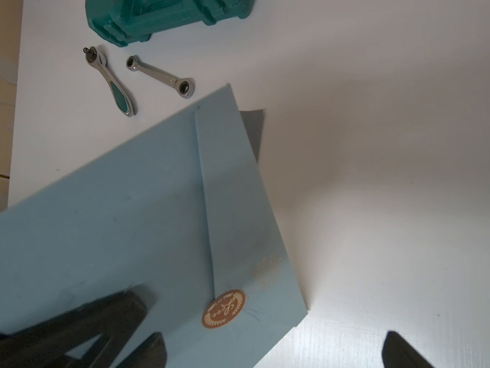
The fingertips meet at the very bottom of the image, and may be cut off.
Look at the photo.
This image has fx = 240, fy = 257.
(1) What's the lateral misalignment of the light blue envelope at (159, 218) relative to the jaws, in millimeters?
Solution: Left 48 mm
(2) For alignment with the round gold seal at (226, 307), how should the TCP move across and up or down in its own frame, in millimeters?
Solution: Left 31 mm, then down 37 mm
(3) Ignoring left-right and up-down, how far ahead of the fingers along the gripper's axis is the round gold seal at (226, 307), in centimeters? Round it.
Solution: 5 cm
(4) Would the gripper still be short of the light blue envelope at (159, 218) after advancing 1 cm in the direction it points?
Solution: Yes
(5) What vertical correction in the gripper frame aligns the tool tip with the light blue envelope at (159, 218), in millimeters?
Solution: Up 39 mm
